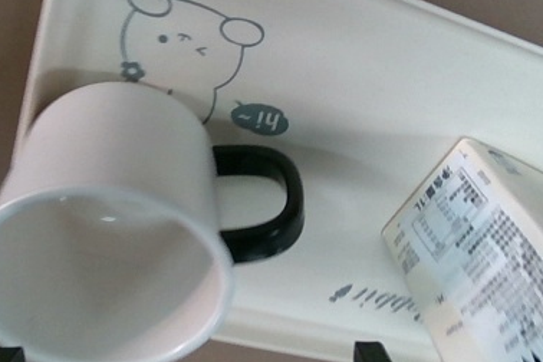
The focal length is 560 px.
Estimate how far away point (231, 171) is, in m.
0.27
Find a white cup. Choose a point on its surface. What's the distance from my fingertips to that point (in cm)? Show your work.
Where the fingertips would meet: at (193, 357), depth ≈ 16.4 cm
White cup: at (102, 242), depth ≈ 27.7 cm
Forward = object depth - fingertip depth = 27.7 - 16.4 = 11.3 cm
Right of the fingertips ≈ -5.2 cm
Down from the fingertips ≈ -1.5 cm
Distance = sqrt(forward^2 + right^2 + down^2) = sqrt(11.3^2 + (-5.2)^2 + (-1.5)^2) = 12.5 cm
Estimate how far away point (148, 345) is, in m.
0.23
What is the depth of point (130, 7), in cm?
23.3
